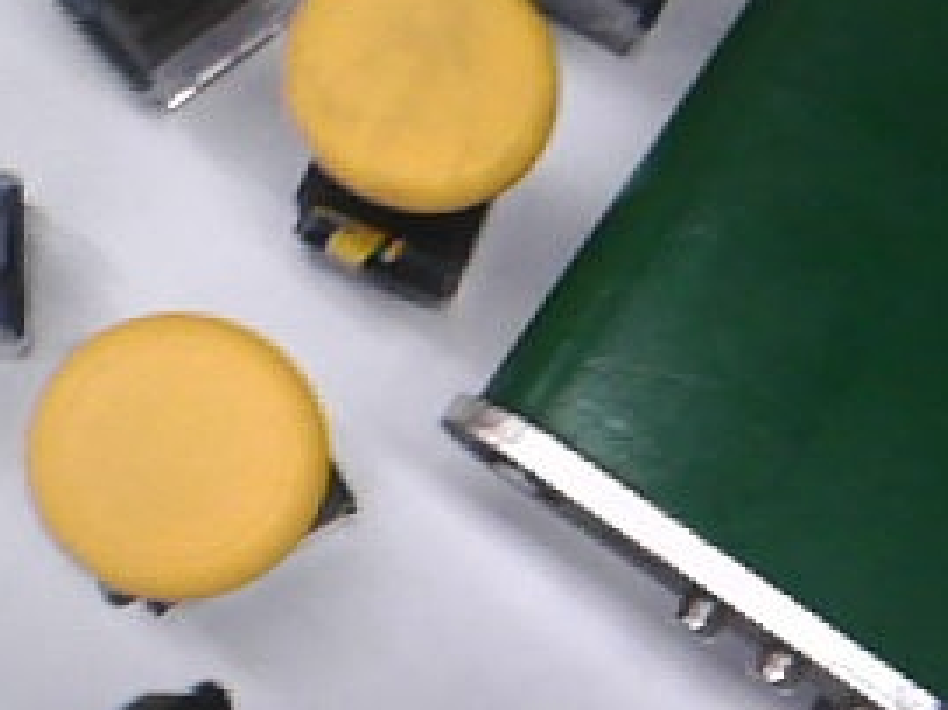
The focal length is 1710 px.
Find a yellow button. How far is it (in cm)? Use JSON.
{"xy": [421, 57], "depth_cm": 23.7}
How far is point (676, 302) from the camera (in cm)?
24.4
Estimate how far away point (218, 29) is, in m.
0.29
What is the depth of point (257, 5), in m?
0.29
